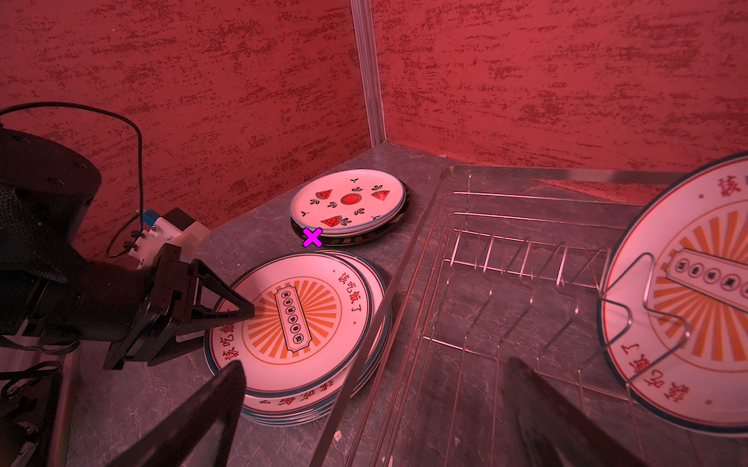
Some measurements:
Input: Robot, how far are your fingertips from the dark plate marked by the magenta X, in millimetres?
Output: Roughly 346mm
